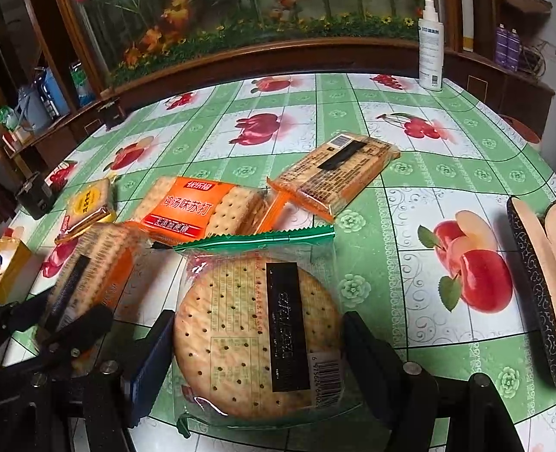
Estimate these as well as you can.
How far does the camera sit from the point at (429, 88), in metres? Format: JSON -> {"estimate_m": 0.370}
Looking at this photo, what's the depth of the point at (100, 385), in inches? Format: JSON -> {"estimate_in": 2.2}
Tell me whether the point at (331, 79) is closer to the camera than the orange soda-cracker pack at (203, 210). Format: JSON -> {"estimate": false}
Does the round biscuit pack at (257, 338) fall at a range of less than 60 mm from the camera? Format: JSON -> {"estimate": false}
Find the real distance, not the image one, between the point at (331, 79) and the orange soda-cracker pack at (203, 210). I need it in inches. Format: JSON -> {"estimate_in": 15.2}
